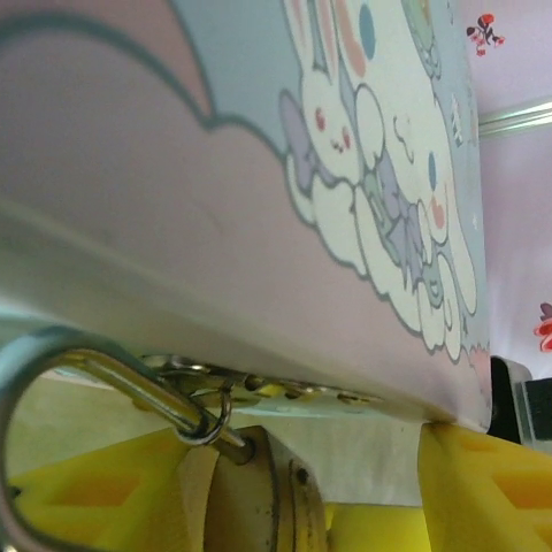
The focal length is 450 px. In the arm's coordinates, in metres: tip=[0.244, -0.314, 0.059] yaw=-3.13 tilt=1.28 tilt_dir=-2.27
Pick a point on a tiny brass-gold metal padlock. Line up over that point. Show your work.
Tiny brass-gold metal padlock: pixel (267, 501)
Spot straight below the gripper: (154, 414)
Error right in the image ≈ -0.006 m (as if seen from straight overhead; perspective puts the point's pixel right of the landing spot)
Error up in the image ≈ -0.016 m
Image right, in the arm's axes = (cos(yaw), sin(yaw)) = (cos(-3.13), sin(-3.13)) = (-1.000, -0.012)
Image up, in the arm's axes = (-sin(yaw), cos(yaw)) = (0.012, -1.000)
Move = error right · image right + error up · image up = -0.006 · (-1.000, -0.012) + (-0.016) · (0.012, -1.000) = (0.006, 0.016) m
Target = tip + move = (0.244, -0.314) + (0.006, 0.016) = (0.250, -0.298) m
Distance to move = √(0.006² + 0.016²) = 0.017 m
Lined up already (within 0.02 m)? 0.017 < 0.02, so yes
